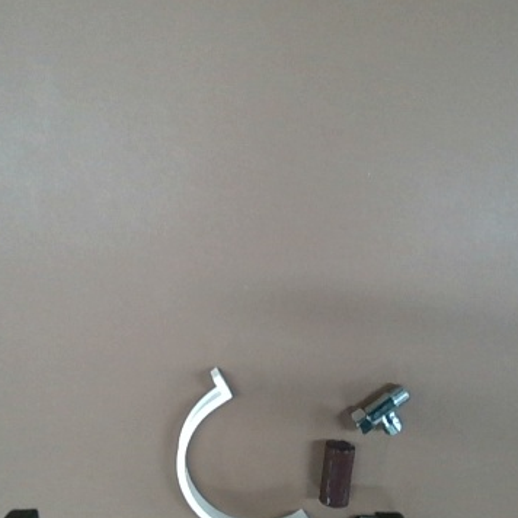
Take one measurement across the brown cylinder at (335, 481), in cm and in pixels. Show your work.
Physical span: about 6.7 cm
Endpoints: (333, 507), (340, 440)
Apparent span = sqrt((340 - 333)^2 + (507 - 440)^2) = 67 px
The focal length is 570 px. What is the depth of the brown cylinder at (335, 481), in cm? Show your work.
Distance from the camera = focal length * physical span / apparent span = 570 * 6.7 / 67 = 57.0 cm
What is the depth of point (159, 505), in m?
0.57
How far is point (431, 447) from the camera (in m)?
0.58
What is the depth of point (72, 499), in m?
0.56
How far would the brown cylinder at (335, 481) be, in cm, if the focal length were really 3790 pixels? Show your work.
Distance from the camera = focal length * physical span / apparent span = 3790 * 6.7 / 67 = 379.0 cm
